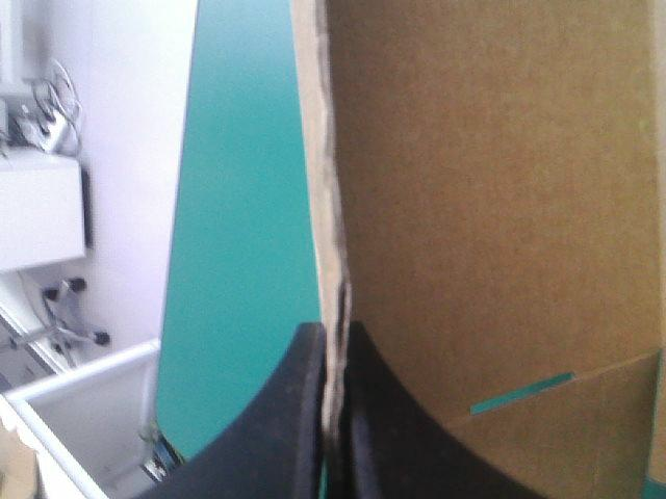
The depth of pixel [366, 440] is 2.8 inches.
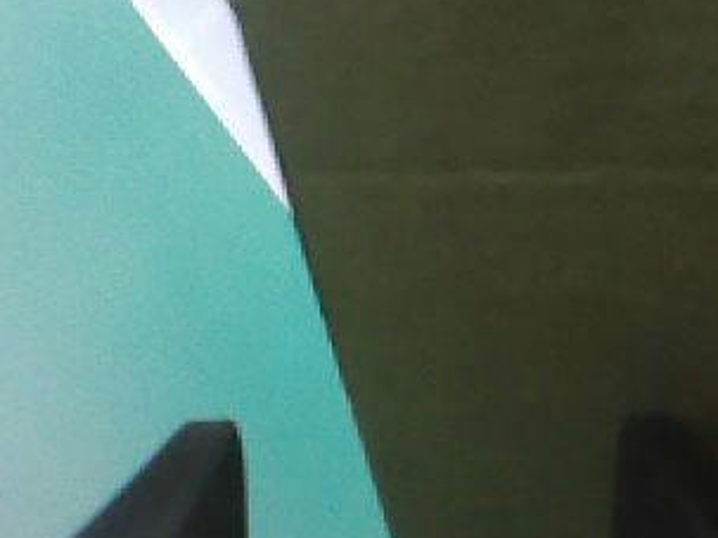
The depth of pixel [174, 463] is 4.2 inches.
